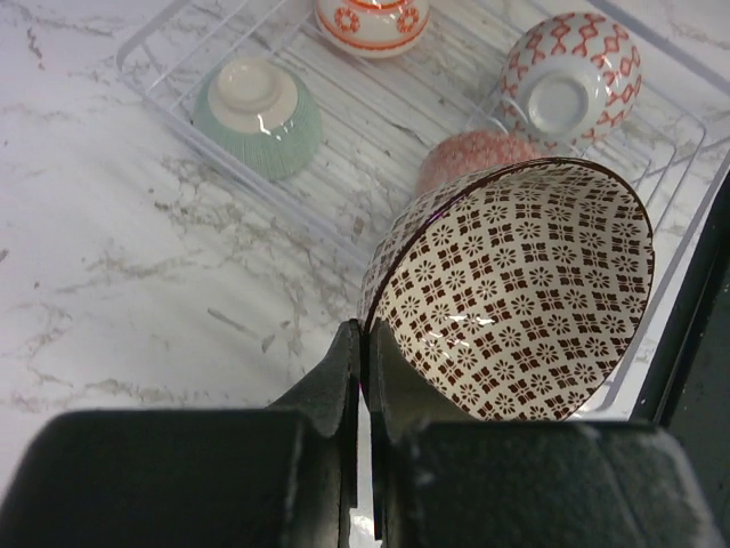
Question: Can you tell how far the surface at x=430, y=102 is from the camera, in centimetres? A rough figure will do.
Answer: About 45 centimetres from the camera.

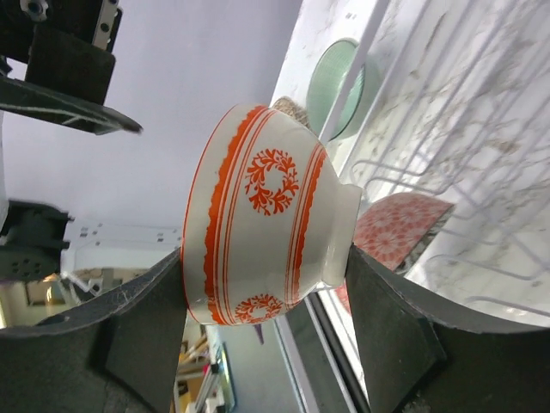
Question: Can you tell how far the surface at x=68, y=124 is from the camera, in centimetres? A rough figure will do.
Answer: About 24 centimetres from the camera.

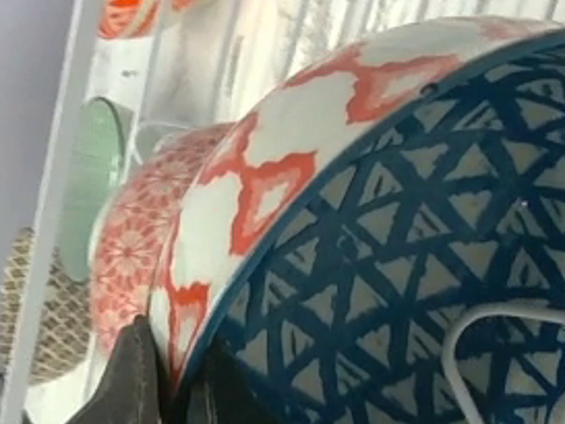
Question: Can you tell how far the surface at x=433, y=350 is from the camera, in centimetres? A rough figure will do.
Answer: About 19 centimetres from the camera.

